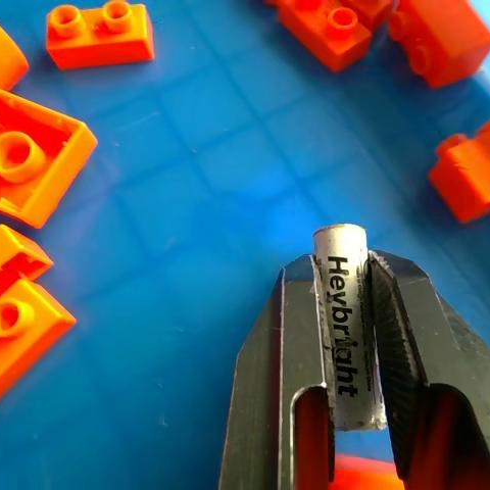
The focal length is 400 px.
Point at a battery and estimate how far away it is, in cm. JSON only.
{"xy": [341, 244], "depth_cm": 9.4}
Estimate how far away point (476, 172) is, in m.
0.112
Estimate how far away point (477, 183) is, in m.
0.111
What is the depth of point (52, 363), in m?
0.103
